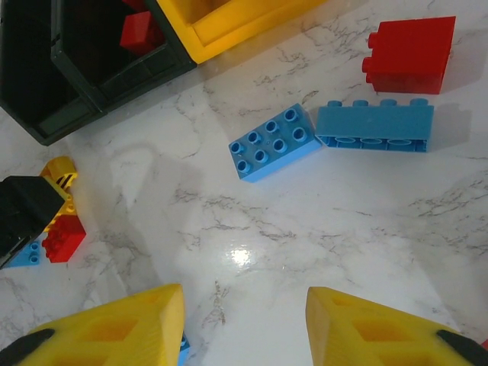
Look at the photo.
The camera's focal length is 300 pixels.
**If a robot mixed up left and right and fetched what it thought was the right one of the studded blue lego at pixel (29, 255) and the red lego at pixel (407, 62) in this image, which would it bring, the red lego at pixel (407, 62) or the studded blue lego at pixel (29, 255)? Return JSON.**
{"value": "the studded blue lego"}

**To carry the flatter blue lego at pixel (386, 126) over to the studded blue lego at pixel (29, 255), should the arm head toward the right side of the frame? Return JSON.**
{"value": "no"}

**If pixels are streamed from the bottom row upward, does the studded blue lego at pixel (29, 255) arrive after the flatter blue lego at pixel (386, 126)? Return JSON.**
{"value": "no"}

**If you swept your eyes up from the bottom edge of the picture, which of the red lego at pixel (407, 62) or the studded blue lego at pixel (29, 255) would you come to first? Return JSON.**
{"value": "the studded blue lego"}

